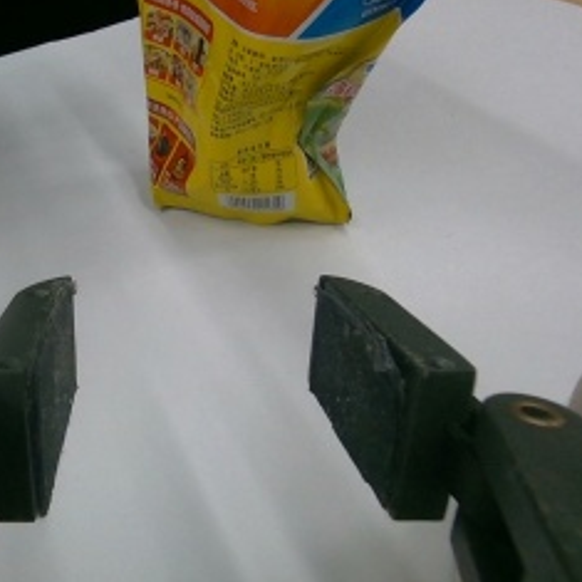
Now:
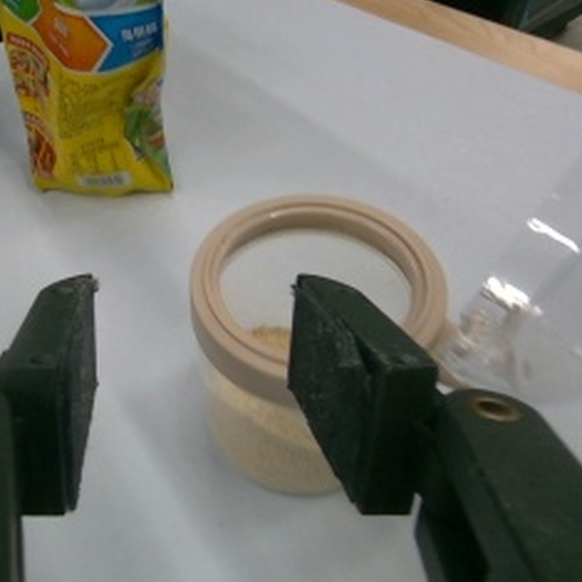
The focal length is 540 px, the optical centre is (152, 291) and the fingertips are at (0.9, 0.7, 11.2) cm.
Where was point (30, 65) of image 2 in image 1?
[175, 34]
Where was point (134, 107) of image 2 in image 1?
[322, 101]
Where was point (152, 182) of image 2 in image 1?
[321, 209]
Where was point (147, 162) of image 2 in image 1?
[320, 181]
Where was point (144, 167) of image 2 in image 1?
[316, 188]
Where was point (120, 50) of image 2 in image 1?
[342, 6]
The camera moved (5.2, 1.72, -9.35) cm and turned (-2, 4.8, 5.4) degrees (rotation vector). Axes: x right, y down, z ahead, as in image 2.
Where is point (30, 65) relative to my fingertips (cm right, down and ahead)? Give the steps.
Match in image 1: (175, 34)
Lens distortion: small
Without the rotation = (175, 34) rotated by (2, -4.8, -5.4) degrees = (104, 11)
Parallax in x = 104 − 30 = 74 px
Pixels from centre = 104 − 152 = -48 px
Depth = (focal length × move right − pixels from centre × move ahead) ÷ parallax = (540 × 5.2 − (-48) × (-9.35)) ÷ 74 = (2808 − 448.8) ÷ 74 = 2359.2 ÷ 74 = 31.9 cm
Right of the camera = (x − centre x) × depth ÷ focal length = (30 − 152) × 31.9 ÷ 540 = -7.2 cm
Down from the camera = (y − centre y) × depth ÷ focal length = (65 − 291) × 31.9 ÷ 540 = -13.4 cm
From the fingertips = (right, down, depth) − fingertips = (-7.2, -13.4, 31.9) − (0.9, 0.7, 11.2) = (-8.1, -14.1, 20.7) cm
If I closed now, would that point be between the fingertips? no
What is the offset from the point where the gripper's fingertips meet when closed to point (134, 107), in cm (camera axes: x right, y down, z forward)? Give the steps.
Match in image 1: (322, 101)
Lens distortion: small
Without the rotation = (322, 101) rotated by (2, -4.8, -5.4) degrees = (256, 71)
Parallax in x = 256 − 134 = 122 px
Pixels from centre = 256 − 152 = 104 px
Depth = (focal length × move right − pixels from centre × move ahead) ÷ parallax = (540 × 5.2 − 104 × (-9.35)) ÷ 122 = (2808 − (-972.4)) ÷ 122 = 3780.4 ÷ 122 = 31.0 cm
Right of the camera = (x − centre x) × depth ÷ focal length = (134 − 152) × 31.0 ÷ 540 = -1.0 cm
Down from the camera = (y − centre y) × depth ÷ focal length = (107 − 291) × 31.0 ÷ 540 = -10.6 cm
From the fingertips = (right, down, depth) − fingertips = (-1.0, -10.6, 31.0) − (0.9, 0.7, 11.2) = (-1.9, -11.3, 19.8) cm
If I closed now, would that point be between the fingertips? no
